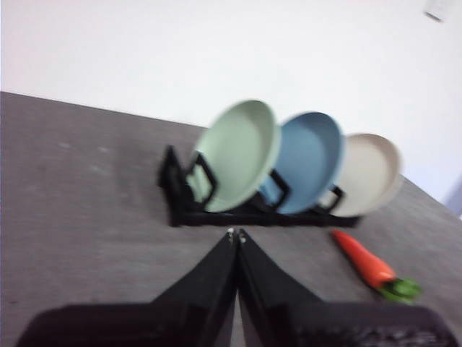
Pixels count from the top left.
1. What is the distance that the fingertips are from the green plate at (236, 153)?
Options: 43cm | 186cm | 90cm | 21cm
43cm
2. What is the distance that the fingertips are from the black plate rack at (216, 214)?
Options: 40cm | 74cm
40cm
